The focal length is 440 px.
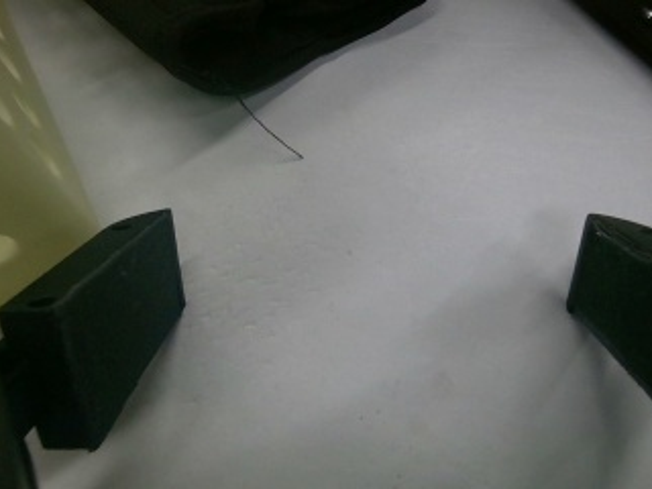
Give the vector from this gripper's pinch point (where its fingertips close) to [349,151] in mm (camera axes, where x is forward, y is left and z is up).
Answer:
(5, 9, 26)

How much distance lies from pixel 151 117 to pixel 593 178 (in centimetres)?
11.9

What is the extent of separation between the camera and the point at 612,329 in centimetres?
7.6

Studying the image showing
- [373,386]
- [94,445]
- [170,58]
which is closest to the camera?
[94,445]

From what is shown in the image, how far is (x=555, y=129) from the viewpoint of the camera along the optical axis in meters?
0.118

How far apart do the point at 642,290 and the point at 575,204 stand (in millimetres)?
45

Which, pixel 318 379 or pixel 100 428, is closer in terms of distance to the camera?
pixel 100 428

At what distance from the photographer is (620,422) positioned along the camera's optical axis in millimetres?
87

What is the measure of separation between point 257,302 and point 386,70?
0.077 meters

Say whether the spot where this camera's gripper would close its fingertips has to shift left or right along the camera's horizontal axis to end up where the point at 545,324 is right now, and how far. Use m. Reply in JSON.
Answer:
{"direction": "right", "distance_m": 0.033}

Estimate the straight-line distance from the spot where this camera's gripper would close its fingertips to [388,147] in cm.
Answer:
2.8

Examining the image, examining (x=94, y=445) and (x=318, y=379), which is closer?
(x=94, y=445)

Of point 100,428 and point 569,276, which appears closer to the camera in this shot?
point 100,428

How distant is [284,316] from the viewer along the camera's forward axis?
0.098 m

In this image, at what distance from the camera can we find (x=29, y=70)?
12.5cm

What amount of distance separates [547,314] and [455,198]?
3.5cm

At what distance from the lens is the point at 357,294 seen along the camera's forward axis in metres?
0.100

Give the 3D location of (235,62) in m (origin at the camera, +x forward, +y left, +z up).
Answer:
(0.125, 0.025, 0.051)

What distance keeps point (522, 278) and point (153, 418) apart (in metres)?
0.085

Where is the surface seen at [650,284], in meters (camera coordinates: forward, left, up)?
(0.067, -0.051, -0.006)

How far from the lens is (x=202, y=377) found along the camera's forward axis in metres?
0.094

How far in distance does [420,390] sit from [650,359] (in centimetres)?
4.1

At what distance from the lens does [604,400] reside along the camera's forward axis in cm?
8.9

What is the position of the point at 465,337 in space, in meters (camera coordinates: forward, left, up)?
(0.095, -0.031, -0.020)

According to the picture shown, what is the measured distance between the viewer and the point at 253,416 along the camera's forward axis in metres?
0.090

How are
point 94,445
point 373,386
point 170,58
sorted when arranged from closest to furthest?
point 94,445
point 373,386
point 170,58

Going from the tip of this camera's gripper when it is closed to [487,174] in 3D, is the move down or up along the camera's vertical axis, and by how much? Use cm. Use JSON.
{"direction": "up", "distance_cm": 2.0}
